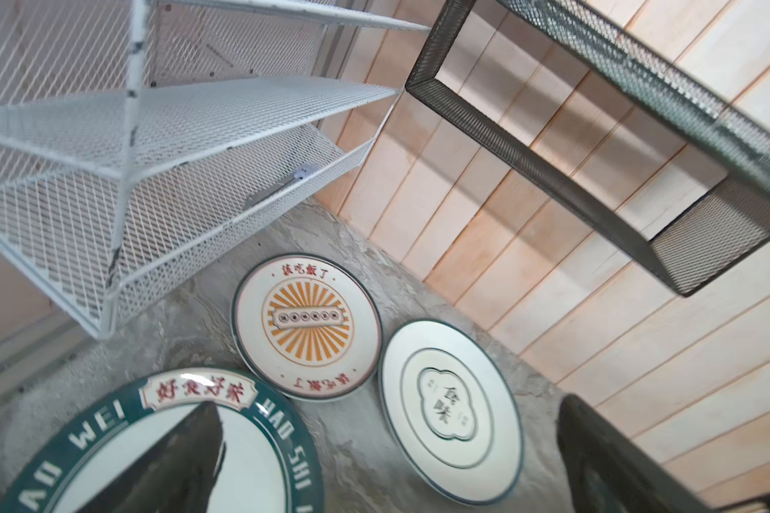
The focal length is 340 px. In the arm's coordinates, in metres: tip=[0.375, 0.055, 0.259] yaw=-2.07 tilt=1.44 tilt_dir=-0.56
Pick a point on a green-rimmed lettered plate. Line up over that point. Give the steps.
Green-rimmed lettered plate: pixel (260, 456)
Going straight down, the gripper lands: below the picture
Offset right in the picture: about -0.007 m
Offset up in the picture: about 0.083 m
Picture right, in the arm's axes = (cos(yaw), sin(yaw)) = (cos(-2.07), sin(-2.07)) = (-0.479, -0.878)
Picture up, in the arm's axes = (-sin(yaw), cos(yaw)) = (0.878, -0.479)
Move = offset right * picture right + offset up * picture up = -0.007 * (-0.479, -0.878) + 0.083 * (0.878, -0.479) = (0.076, -0.034) m
Target = tip + move = (0.375, 0.055) + (0.076, -0.034) = (0.451, 0.021) m
Length of the move = sqrt(0.076^2 + (-0.034)^2) = 0.083 m
Lined up already (within 0.02 m)? 0.083 >= 0.02, so no
